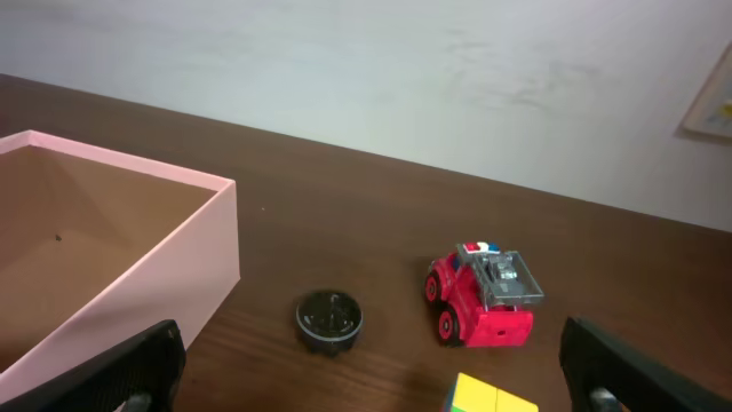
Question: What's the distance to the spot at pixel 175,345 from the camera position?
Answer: 9.1 cm

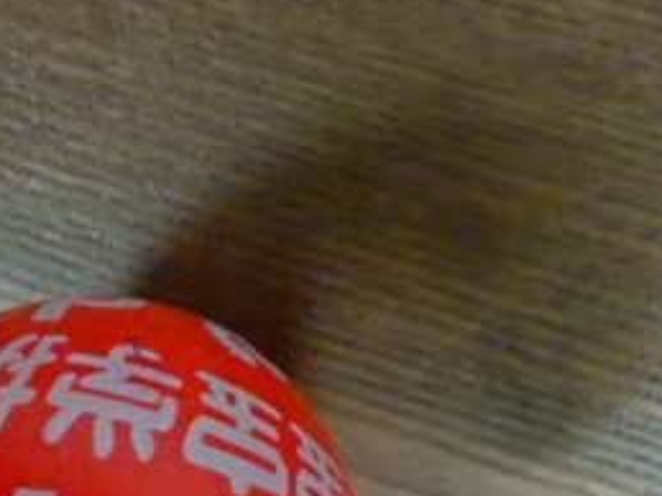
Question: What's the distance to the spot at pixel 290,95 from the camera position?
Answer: 12.1 cm

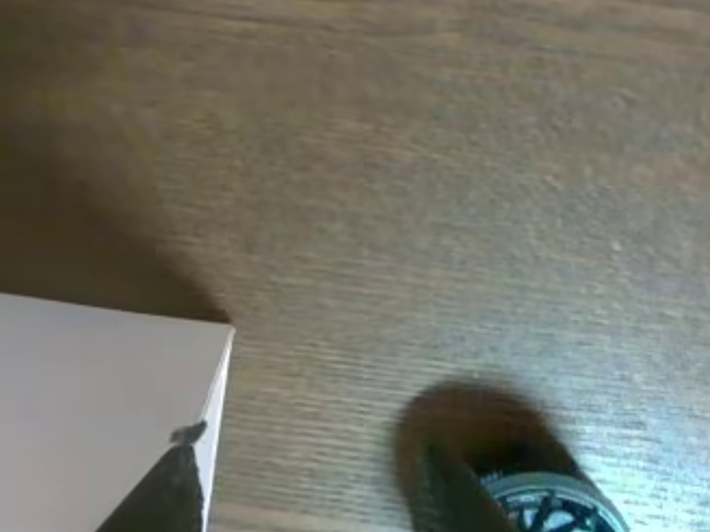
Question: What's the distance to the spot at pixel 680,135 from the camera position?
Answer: 18.6 cm

